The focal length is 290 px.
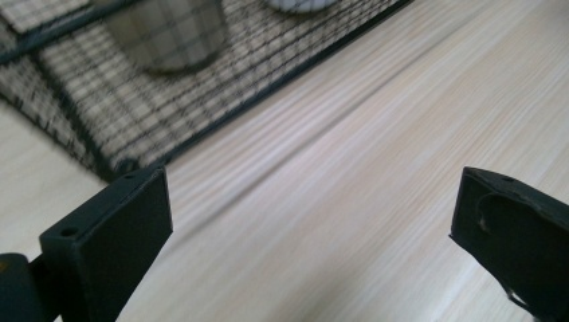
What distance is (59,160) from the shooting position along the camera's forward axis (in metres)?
0.197

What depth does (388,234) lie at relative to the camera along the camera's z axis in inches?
6.52

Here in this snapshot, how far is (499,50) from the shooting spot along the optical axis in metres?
0.238

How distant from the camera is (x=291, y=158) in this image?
0.193m

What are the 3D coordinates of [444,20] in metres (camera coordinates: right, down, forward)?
(0.144, -0.126, 0.259)

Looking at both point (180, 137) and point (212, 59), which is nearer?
point (180, 137)

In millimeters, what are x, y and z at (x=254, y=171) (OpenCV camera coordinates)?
(-20, 6, 189)

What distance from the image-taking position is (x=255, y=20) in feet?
0.871

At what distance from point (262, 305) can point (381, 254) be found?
0.229 feet

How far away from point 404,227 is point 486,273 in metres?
0.046

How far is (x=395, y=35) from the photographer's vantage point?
0.823ft

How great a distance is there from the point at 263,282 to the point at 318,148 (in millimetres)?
91

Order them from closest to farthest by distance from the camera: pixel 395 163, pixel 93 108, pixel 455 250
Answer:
pixel 455 250 < pixel 395 163 < pixel 93 108

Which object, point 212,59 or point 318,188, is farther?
point 212,59

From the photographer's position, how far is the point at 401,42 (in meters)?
0.247

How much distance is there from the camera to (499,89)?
21.7cm

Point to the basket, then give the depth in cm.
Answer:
[201, 87], 22.5 cm
